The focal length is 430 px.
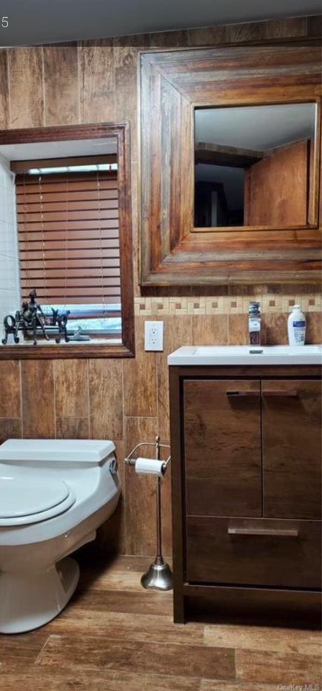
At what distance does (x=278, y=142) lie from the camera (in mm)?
1744

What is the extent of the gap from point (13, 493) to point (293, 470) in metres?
0.96

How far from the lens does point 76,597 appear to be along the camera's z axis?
1658mm

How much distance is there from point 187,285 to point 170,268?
0.10 meters

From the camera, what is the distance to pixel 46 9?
5.29 ft

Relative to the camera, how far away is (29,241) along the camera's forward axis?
2078mm

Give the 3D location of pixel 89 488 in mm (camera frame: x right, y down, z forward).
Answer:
(-269, 541, 1644)

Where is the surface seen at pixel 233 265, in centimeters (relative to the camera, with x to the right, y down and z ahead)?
(30, -32, 177)

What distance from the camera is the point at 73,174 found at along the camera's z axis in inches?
79.9

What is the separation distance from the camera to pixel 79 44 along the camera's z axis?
180cm

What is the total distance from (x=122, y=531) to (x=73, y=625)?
0.46 meters

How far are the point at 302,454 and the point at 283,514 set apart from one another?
0.70 ft

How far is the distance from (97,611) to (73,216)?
1.65 metres

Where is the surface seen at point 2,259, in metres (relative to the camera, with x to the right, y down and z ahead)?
(-0.75, -0.41, 2.04)

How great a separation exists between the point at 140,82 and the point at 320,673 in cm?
217

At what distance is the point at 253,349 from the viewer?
172cm

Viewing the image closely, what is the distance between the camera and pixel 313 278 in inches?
68.7

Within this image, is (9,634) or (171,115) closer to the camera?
(9,634)

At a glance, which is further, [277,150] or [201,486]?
[277,150]

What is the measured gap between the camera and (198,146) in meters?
1.76

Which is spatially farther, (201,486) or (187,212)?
(187,212)
